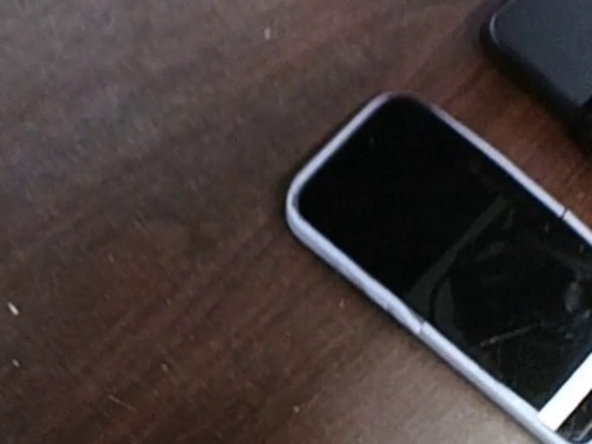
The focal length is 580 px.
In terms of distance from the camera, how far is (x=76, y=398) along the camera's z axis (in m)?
0.198

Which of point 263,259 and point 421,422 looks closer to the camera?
point 421,422

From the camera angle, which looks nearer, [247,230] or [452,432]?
[452,432]

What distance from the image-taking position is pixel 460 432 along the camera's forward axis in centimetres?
19.5

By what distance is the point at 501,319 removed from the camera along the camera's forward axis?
199 mm

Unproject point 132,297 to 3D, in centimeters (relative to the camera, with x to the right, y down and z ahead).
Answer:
(-6.2, 2.8, 21.2)

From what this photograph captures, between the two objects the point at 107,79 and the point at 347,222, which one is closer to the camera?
the point at 347,222

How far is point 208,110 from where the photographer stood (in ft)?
0.785

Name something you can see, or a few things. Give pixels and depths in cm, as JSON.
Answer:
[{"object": "lilac-cased phone", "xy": [472, 271], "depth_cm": 20.5}]

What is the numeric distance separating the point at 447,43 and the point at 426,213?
93 millimetres

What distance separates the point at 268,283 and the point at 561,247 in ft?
0.376

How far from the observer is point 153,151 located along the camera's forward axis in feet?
0.762

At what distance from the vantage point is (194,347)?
20.5 centimetres

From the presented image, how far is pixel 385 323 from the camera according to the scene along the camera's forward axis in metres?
0.209

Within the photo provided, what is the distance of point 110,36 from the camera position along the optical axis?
9.98 inches

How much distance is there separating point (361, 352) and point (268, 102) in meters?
0.110

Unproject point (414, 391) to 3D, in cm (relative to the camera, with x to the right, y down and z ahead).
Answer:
(4.3, 6.2, 20.0)

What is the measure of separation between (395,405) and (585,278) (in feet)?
0.293
